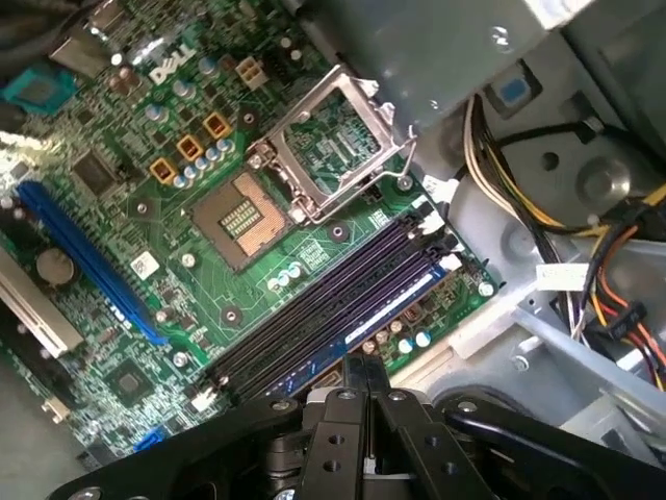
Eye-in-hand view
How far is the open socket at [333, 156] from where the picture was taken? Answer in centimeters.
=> ~21.4 cm
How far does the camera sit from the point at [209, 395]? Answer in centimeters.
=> ~21.5 cm
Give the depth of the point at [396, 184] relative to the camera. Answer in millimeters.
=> ~215 mm
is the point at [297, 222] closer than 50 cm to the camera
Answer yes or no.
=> yes
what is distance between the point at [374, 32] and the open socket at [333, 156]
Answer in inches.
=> ~2.8 in
